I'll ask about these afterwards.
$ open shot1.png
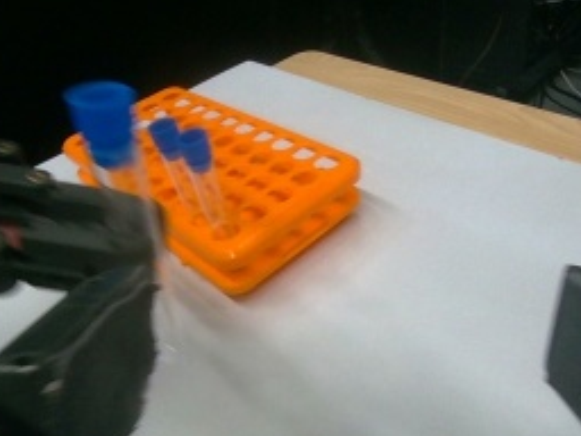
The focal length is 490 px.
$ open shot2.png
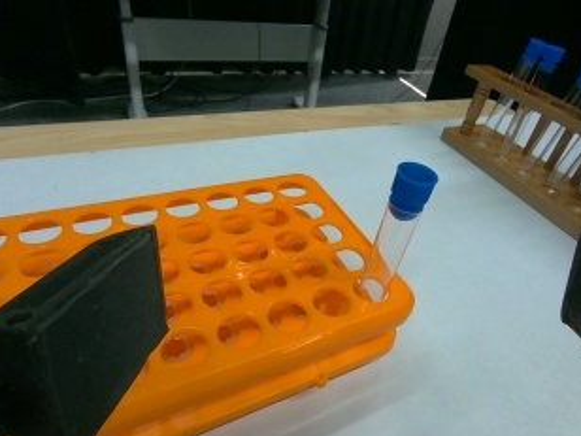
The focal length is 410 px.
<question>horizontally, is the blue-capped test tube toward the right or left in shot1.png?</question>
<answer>left</answer>
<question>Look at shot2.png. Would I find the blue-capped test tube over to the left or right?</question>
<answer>right</answer>
